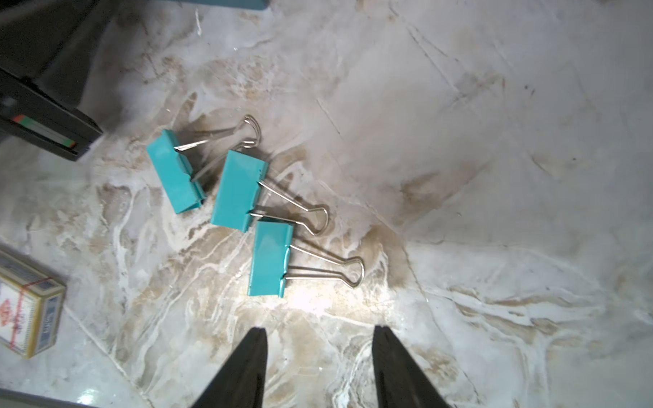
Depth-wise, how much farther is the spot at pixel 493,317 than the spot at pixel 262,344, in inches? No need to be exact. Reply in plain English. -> From the viewpoint, the spot at pixel 493,317 is farther than the spot at pixel 262,344 by approximately 3 in.
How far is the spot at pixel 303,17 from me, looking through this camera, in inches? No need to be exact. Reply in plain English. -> The camera sees the spot at pixel 303,17 at a depth of 6 in.
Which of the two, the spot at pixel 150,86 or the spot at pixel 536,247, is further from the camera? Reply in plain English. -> Comparing the spot at pixel 150,86 with the spot at pixel 536,247, the object at greater depth is the spot at pixel 150,86.
